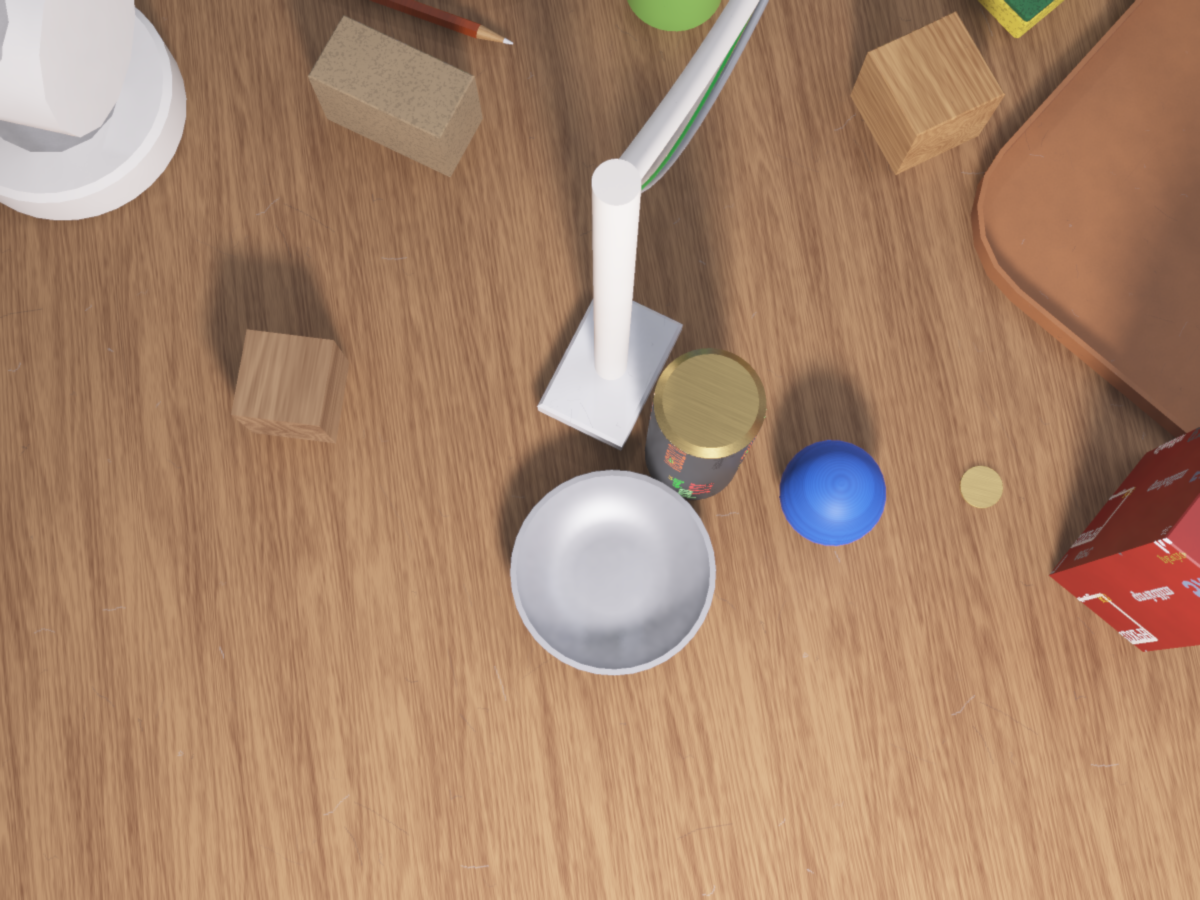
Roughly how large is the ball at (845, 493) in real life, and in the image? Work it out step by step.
Actual size ≈ 5.5 cm
Opposite edges: (779, 493), (885, 493)
Size in pixels = 885 - 779 = 106 px
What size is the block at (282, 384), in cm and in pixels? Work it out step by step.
Actual size ≈ 5.8 cm
Opposite edges: (238, 377), (343, 395)
Size in pixels = √((343 - 238)² + (395 - 377)²) = 107 px
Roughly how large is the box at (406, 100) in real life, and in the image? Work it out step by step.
Actual size ≈ 9.5 cm
Opposite edges: (318, 58), (474, 132)
Size in pixels = √((474 - 318)² + (132 - 58)²) = 173 px
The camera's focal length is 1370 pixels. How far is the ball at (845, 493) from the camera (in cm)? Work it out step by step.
Depth = focal length · actual size / size in pixels = 1370 · 5.5 / 106 = 71.1 cm
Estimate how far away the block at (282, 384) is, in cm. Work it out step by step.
Depth = focal length · actual size / size in pixels = 1370 · 5.8 / 107 = 74.3 cm
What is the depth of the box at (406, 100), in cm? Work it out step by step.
Depth = focal length · actual size / size in pixels = 1370 · 9.5 / 173 = 75.2 cm
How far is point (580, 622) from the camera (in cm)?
74.7
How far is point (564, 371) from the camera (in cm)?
76.3
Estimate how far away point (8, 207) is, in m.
0.798
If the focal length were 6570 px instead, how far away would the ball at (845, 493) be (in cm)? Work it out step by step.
Depth = focal length · actual size / size in pixels = 6570 · 5.5 / 106 = 340.9 cm
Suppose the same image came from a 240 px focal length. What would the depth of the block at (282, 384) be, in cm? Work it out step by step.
Depth = focal length · actual size / size in pixels = 240 · 5.8 / 107 = 13.0 cm
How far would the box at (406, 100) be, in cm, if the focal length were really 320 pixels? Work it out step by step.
Depth = focal length · actual size / size in pixels = 320 · 9.5 / 173 = 17.6 cm
